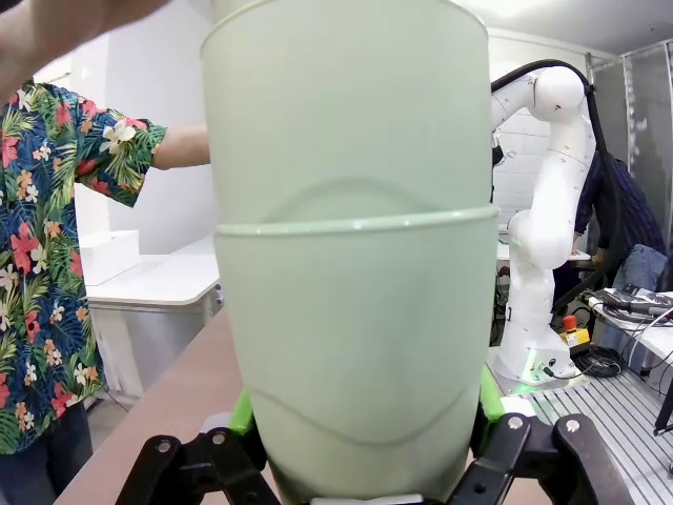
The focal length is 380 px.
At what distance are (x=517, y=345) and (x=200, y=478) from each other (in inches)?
34.77

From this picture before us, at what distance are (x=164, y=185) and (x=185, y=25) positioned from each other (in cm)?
131.0

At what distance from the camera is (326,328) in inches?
2.96

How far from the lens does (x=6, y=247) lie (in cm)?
40.8

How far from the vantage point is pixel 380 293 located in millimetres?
72

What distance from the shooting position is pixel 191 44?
258.9 centimetres

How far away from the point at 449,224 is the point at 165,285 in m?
1.301

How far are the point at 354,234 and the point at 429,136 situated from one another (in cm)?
2.4

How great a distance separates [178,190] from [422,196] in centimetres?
279.0

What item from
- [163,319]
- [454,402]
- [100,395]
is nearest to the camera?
[454,402]

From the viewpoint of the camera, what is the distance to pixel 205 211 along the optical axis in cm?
311.0

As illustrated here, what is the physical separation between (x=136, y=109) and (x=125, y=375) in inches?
61.73

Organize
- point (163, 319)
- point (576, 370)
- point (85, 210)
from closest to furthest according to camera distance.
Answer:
point (576, 370)
point (85, 210)
point (163, 319)

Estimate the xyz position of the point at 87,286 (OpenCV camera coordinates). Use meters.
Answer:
(-0.930, 0.101, 1.209)

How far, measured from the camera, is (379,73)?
0.211 ft

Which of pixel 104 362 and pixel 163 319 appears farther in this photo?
pixel 163 319

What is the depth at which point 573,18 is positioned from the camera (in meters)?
2.476

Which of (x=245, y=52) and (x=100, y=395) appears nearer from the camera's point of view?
(x=245, y=52)

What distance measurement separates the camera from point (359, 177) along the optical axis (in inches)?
2.74

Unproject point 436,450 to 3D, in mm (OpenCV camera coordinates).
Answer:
(26, 49, 88)

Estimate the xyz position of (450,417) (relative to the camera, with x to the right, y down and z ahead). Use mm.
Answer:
(29, 40, 88)

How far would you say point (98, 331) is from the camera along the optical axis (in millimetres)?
1905

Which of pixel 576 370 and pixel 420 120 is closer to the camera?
pixel 420 120
